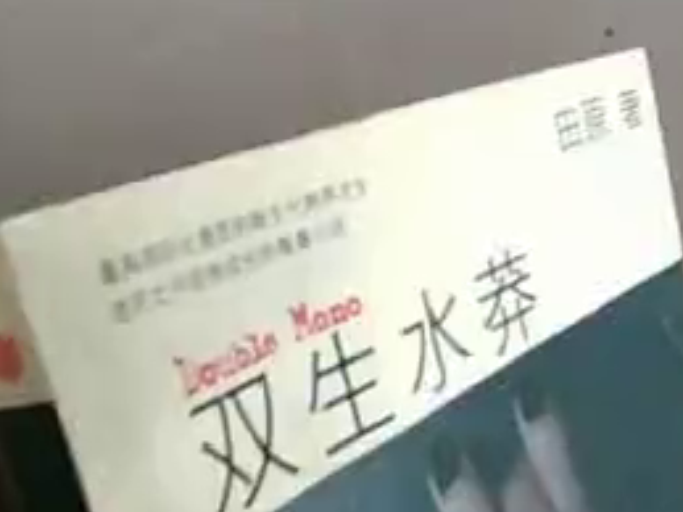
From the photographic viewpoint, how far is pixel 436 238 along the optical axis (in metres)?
0.18

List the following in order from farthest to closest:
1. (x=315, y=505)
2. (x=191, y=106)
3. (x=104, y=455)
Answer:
(x=191, y=106)
(x=315, y=505)
(x=104, y=455)

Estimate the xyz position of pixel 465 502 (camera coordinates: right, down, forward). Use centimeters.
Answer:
(2.1, 4.3, 17.6)

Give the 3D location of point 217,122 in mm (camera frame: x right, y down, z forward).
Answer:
(-22, -23, 182)

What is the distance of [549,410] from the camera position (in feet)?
0.65

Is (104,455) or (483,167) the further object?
(483,167)

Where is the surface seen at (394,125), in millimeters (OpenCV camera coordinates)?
(9, -21, 170)

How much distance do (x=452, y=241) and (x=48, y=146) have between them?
2.72 inches

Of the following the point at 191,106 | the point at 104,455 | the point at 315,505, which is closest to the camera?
the point at 104,455

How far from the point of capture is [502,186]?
0.623ft

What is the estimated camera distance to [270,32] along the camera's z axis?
19.0cm

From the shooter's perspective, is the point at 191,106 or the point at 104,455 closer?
the point at 104,455

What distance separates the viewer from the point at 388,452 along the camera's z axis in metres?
0.16

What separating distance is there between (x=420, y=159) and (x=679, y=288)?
92mm

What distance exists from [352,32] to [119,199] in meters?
0.09

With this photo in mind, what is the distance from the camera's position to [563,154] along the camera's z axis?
0.671 ft

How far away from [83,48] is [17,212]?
2.9cm

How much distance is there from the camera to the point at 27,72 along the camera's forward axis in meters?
0.16

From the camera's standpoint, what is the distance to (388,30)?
20.7 cm

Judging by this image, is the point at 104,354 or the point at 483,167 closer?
the point at 104,354

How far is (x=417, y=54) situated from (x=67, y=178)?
8.1 cm

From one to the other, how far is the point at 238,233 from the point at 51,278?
0.03 metres

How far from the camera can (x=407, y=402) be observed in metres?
0.17
